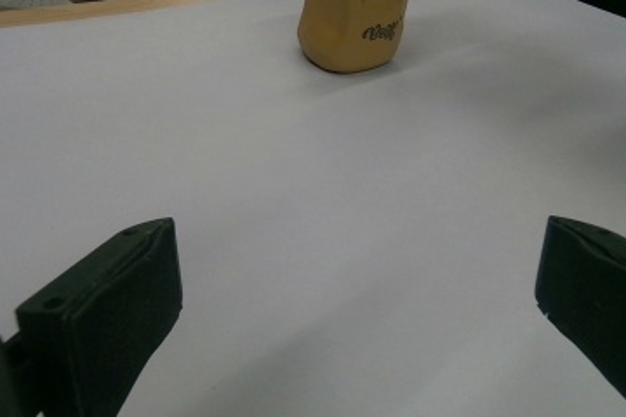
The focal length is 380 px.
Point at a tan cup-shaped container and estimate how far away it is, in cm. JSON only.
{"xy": [350, 30], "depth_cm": 27.2}
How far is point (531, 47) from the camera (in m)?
0.382
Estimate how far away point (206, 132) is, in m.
0.232
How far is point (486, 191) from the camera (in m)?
0.221
